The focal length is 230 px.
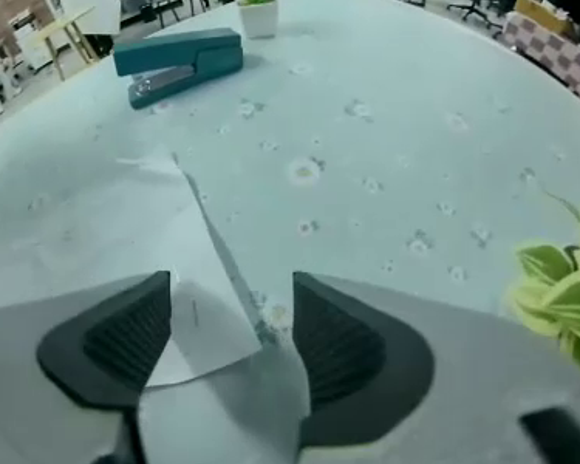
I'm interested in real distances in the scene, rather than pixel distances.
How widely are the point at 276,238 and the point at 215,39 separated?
0.191 m

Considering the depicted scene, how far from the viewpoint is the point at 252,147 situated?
160 mm

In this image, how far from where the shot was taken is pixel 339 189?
0.488ft

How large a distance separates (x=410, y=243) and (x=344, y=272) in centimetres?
4.3

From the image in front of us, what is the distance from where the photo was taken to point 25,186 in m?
0.134

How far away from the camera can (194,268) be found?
4.96 inches

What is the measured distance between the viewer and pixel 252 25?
0.208 metres

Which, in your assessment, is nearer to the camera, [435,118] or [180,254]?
[180,254]

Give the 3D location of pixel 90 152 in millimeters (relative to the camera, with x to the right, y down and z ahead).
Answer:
(-180, -63, 153)

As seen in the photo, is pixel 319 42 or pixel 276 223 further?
pixel 319 42

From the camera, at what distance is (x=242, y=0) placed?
7.20 inches

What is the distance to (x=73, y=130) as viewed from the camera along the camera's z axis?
0.534 ft

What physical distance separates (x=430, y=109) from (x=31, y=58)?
454.9 cm

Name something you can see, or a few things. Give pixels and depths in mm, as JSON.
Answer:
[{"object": "paper", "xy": [204, 303], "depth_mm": 120}]

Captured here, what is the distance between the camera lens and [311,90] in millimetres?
187

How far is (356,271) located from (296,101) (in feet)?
0.470

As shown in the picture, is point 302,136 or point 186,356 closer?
point 186,356

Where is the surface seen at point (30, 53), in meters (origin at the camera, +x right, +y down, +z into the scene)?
(-3.646, -2.315, 1.294)
